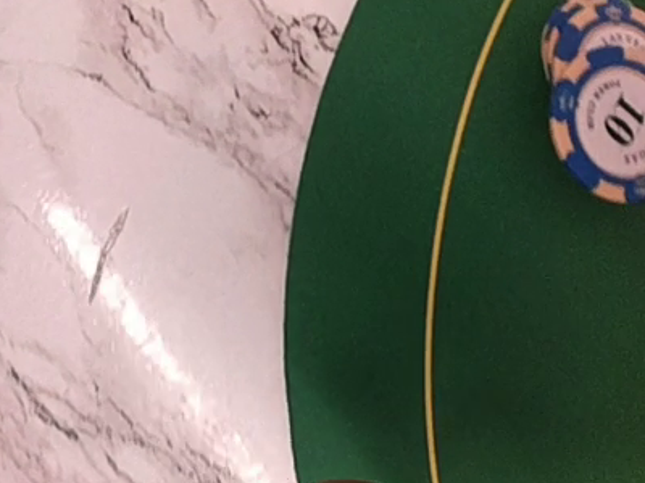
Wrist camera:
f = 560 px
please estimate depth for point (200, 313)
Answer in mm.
147 millimeters

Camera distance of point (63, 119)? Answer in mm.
148 millimeters

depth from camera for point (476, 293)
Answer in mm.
141 millimeters

